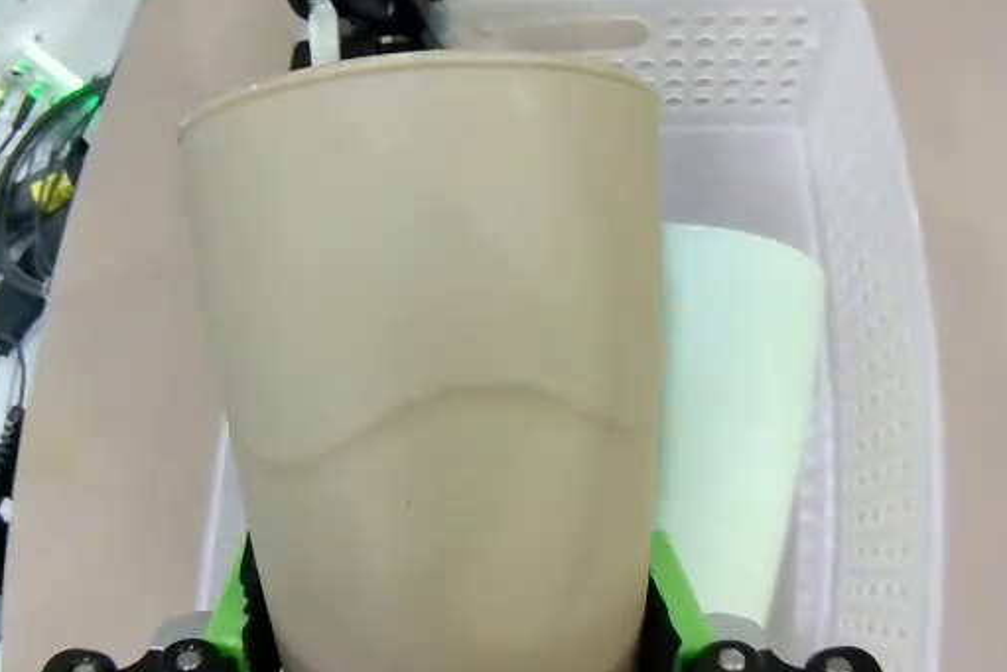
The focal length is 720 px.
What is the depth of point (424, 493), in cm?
8.2
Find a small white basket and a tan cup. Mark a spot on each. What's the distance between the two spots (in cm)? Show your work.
Small white basket: pixel (785, 144), depth ~ 27.6 cm
Tan cup: pixel (426, 231), depth ~ 7.5 cm
Difference across the image ~ 16.3 cm
Depth difference = 27.6 - 7.5 = 20.1 cm
Total distance = sqrt(difference across the image**2 + depth difference**2) = sqrt(16.3**2 + 20.1**2) = 25.9 cm
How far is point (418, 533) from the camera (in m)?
0.08
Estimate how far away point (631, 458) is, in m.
0.09
